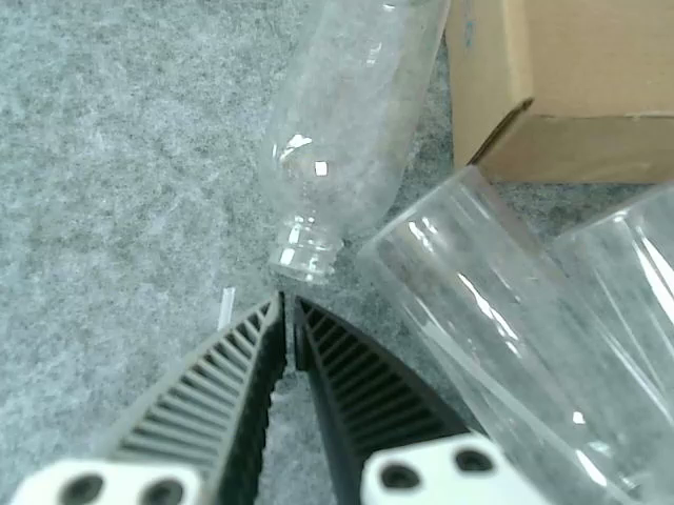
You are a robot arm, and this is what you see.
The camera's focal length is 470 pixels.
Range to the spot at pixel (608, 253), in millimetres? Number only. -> 155
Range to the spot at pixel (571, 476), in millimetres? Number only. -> 136
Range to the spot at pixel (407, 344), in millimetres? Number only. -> 151
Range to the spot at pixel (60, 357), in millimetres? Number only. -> 148
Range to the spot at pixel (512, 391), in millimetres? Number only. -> 143
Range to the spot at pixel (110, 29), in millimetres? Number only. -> 183
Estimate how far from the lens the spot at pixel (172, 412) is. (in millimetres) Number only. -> 92
